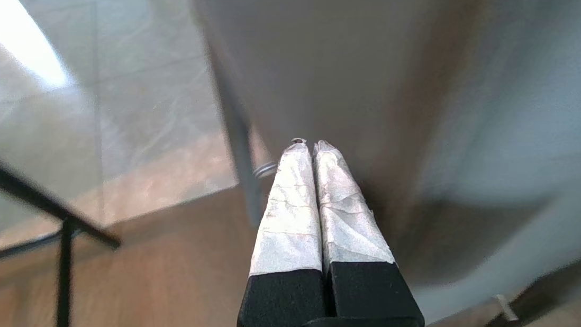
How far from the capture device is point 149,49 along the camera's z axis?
1.26 metres

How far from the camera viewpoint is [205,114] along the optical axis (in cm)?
105.3

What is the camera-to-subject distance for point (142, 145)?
38.37 inches

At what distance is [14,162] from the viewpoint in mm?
940

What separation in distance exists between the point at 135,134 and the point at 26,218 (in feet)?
1.14

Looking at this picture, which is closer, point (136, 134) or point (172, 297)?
point (172, 297)

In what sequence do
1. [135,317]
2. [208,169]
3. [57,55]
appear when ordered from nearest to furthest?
[135,317] → [208,169] → [57,55]

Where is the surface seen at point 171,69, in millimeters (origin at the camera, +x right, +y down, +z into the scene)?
(-417, -327, 1192)

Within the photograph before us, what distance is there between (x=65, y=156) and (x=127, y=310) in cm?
50.7

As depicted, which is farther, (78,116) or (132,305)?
(78,116)

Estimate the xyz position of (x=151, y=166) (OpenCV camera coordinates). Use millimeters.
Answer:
(-380, 8, 928)

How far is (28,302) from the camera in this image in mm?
705

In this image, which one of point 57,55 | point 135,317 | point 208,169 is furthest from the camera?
point 57,55

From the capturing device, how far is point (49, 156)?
94.9cm

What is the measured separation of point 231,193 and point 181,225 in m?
0.14

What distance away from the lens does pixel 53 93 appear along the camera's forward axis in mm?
1114

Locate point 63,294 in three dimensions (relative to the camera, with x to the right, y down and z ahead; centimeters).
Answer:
(-42.2, 24.3, 61.4)

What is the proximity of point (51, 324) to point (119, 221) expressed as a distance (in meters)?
0.25

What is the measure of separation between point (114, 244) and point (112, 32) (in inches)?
37.09

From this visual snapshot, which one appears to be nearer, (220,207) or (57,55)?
(220,207)

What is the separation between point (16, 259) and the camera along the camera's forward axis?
763 millimetres

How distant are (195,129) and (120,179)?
0.25 metres

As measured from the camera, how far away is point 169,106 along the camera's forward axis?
42.31 inches
